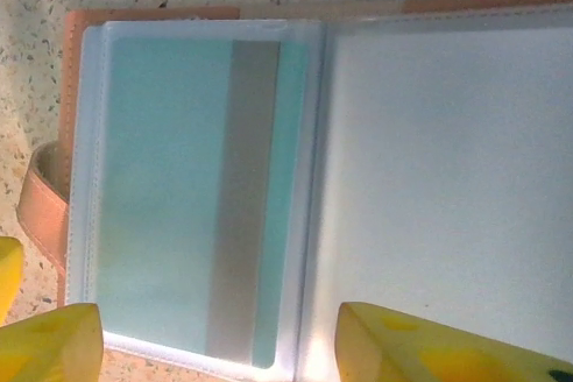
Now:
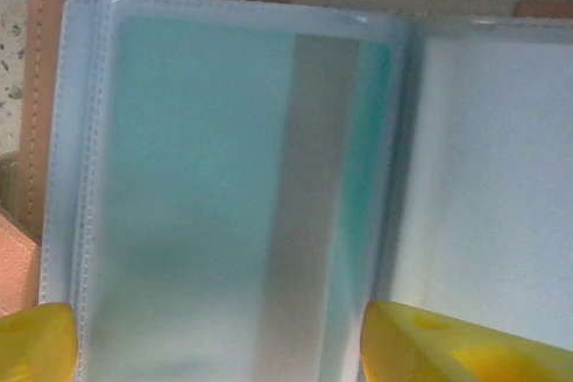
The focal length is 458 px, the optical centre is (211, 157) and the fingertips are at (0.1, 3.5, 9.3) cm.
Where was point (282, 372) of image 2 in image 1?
[230, 302]
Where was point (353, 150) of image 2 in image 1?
[281, 128]
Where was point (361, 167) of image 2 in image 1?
[288, 140]
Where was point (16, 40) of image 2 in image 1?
[61, 61]
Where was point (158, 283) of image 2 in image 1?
[143, 232]
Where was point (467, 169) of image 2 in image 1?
[369, 138]
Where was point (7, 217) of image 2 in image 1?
[50, 187]
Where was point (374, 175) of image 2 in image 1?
[298, 146]
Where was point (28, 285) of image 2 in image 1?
[62, 233]
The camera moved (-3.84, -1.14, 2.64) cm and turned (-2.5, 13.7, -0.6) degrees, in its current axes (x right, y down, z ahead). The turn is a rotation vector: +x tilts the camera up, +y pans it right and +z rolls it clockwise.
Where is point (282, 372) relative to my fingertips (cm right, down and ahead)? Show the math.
Match in image 1: (230, 302)
Lens distortion: small
With the camera's turn undone = (230, 302) rotated by (2.5, -13.7, 0.6) degrees = (118, 282)
Disparity in x = 118 - 282 = -164 px
Pixels from centre = 118 - 211 = -93 px
Depth = (focal length · move right - pixels from centre · move ahead) / disparity = (458 · (-3.84) - (-93) · 2.64) / (-164) = (-1758.72 - (-245.52)) / (-164) = -1513.2 / (-164) = 9.2 cm
Right of the camera = (x - centre x) · depth / focal length = (282 - 211) · 9.2 / 458 = 1.4 cm
Down from the camera = (y - centre y) · depth / focal length = (372 - 157) · 9.2 / 458 = 4.3 cm
From the fingertips = (right, down, depth) - fingertips = (1.4, 4.3, 9.2) - (0.1, 3.5, 9.3) = (1.3, 0.8, -0.1) cm
Between the fingers? yes
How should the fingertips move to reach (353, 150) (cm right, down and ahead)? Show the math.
Match in image 1: (281, 128)
Lens distortion: small
With the camera's turn undone = (281, 128) rotated by (2.5, -13.7, 0.6) degrees = (171, 108)
Disparity in x = 171 - 353 = -182 px
Pixels from centre = 171 - 211 = -40 px
Depth = (focal length · move right - pixels from centre · move ahead) / disparity = (458 · (-3.84) - (-40) · 2.64) / (-182) = (-1758.72 - (-105.6)) / (-182) = -1653.12 / (-182) = 9.1 cm
Right of the camera = (x - centre x) · depth / focal length = (353 - 211) · 9.1 / 458 = 2.8 cm
Down from the camera = (y - centre y) · depth / focal length = (150 - 157) · 9.1 / 458 = -0.1 cm
From the fingertips = (right, down, depth) - fingertips = (2.8, -0.1, 9.1) - (0.1, 3.5, 9.3) = (2.7, -3.6, -0.2) cm
Between the fingers? no
